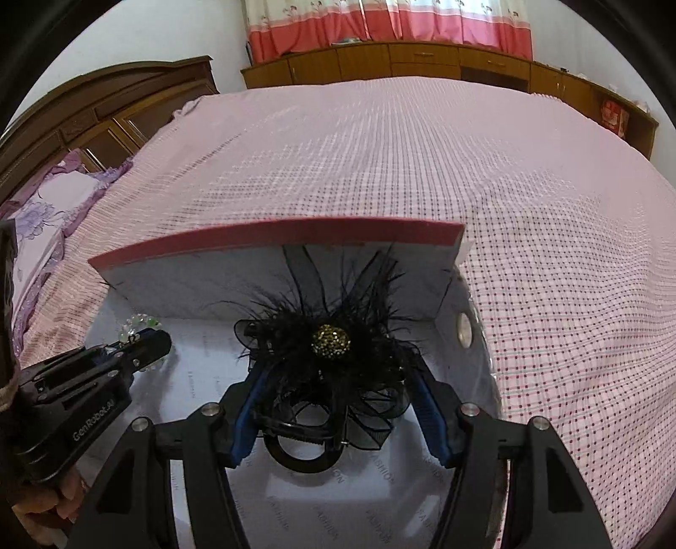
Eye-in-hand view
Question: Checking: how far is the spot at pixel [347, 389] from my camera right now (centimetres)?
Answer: Roughly 9.7 cm from the viewpoint.

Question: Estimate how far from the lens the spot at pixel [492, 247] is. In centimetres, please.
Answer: 17.8 cm or so.

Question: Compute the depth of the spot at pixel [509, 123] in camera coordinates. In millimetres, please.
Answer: Its depth is about 352 mm.

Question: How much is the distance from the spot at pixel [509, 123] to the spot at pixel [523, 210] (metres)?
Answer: The distance is about 0.348 m.

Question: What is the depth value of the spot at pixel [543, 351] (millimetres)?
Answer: About 121 mm.

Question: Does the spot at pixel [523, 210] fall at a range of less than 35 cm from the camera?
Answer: Yes

